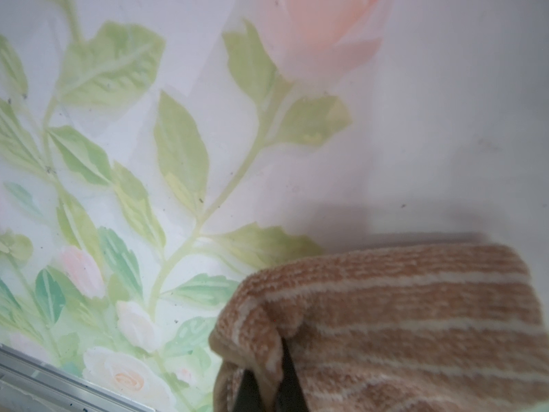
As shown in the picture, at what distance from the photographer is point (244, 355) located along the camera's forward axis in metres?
0.076

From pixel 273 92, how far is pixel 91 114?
8.7 centimetres

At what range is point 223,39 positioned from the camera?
0.276ft

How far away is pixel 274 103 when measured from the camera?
8.9 cm

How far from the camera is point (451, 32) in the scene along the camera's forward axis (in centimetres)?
7.1

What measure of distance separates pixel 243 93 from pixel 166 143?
0.137ft

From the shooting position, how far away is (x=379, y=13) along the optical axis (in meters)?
0.073

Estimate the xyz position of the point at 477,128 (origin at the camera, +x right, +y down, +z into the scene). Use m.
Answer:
(0.067, -0.024, 0.079)

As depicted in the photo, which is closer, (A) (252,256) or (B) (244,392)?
(B) (244,392)

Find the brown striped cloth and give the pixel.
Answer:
(390, 320)

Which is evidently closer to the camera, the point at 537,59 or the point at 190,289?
the point at 537,59

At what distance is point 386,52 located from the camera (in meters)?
0.076

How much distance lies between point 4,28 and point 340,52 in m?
0.144

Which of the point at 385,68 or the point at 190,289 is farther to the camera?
the point at 190,289

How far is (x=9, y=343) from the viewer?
213 millimetres

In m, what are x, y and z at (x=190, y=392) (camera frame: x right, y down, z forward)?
(-0.066, 0.136, 0.175)

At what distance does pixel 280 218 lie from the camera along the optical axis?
10.6 centimetres

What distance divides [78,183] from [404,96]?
159 mm
